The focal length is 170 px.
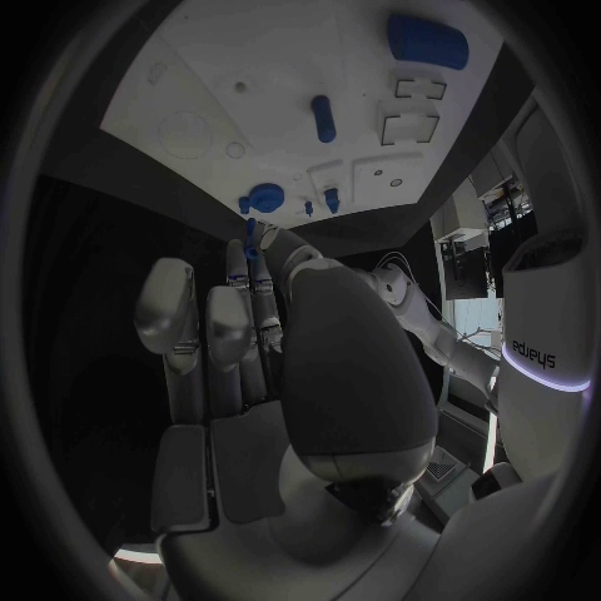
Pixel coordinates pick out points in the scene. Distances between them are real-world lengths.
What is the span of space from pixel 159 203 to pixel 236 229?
0.180 m

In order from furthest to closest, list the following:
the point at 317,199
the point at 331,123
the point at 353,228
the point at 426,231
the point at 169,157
the point at 426,231
the point at 353,228
the point at 317,199
the point at 169,157
the point at 331,123

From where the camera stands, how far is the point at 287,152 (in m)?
0.174

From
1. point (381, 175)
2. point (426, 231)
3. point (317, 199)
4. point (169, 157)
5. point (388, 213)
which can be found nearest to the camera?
point (169, 157)

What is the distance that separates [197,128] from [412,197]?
39.3cm

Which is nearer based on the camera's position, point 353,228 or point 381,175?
point 381,175

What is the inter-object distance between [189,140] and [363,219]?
0.394 meters

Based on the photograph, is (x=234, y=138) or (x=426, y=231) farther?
(x=426, y=231)

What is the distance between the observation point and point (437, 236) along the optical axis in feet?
4.340

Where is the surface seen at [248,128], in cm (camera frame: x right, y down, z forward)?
(-4.8, -13.7, 13.1)

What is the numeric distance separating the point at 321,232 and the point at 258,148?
0.310 metres

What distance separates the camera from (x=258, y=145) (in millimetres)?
157

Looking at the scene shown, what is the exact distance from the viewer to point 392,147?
17.2 cm

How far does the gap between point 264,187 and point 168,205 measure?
0.171 meters

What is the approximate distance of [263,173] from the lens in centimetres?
21.0

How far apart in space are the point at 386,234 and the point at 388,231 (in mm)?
36

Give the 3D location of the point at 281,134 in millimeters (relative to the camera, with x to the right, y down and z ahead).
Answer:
(-16, -141, 147)

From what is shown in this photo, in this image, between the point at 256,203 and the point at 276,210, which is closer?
the point at 256,203

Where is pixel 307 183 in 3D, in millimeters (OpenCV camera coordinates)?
(18, -150, 247)

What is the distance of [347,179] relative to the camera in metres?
0.240

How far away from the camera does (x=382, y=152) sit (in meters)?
0.184

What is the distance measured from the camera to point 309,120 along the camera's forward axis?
0.133 m

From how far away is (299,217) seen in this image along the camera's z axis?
0.356m
